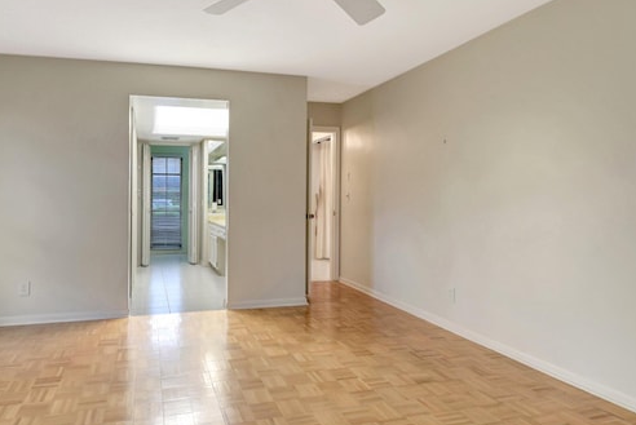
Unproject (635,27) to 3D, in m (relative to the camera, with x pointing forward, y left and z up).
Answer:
(2.64, -1.76, 1.03)

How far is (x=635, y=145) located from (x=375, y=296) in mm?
3223

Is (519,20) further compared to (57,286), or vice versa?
(57,286)

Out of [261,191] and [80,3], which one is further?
[261,191]

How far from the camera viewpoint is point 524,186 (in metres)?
3.38

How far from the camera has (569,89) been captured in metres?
3.02

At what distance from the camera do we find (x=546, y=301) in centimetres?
320

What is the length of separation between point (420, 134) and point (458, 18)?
54.9 inches

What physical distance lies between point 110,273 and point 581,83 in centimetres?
413

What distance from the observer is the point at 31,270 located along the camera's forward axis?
13.2ft

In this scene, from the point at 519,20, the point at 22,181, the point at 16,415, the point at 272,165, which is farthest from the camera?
the point at 272,165

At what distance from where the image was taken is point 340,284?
612 cm

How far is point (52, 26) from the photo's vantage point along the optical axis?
10.6 feet

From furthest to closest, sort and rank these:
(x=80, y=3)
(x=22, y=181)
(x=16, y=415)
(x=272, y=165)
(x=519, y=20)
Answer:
1. (x=272, y=165)
2. (x=22, y=181)
3. (x=519, y=20)
4. (x=80, y=3)
5. (x=16, y=415)

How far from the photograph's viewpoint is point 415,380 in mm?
3001

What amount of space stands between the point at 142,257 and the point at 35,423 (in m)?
5.45

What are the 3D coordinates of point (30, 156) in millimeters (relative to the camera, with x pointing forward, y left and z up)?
(3990, 2679, 517)

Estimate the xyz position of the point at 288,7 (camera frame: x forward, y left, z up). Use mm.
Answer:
(2995, 199, 1383)

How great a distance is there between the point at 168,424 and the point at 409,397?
4.54 ft

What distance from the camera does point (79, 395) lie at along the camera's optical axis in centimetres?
261

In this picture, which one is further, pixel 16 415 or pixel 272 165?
pixel 272 165

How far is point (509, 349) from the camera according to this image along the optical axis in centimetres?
350

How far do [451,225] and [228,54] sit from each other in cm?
253
